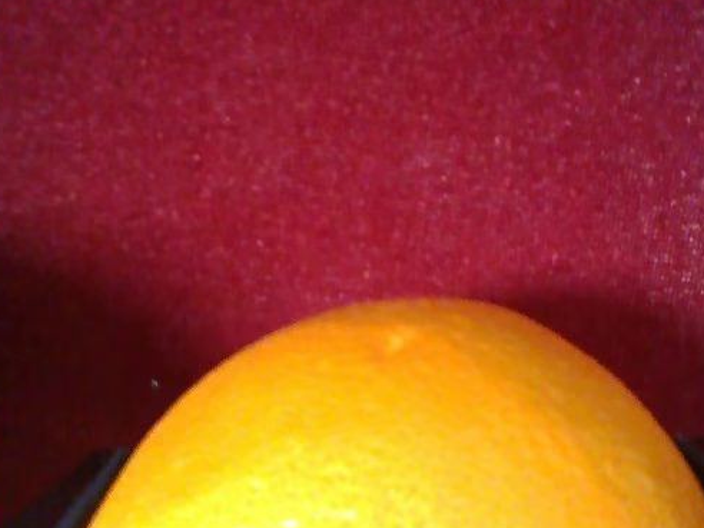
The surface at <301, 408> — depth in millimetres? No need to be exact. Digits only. 77
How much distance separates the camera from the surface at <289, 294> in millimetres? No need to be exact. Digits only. 149
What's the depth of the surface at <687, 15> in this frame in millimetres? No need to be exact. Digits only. 136
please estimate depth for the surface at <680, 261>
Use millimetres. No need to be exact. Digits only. 143
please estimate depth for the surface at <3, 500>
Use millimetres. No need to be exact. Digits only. 161
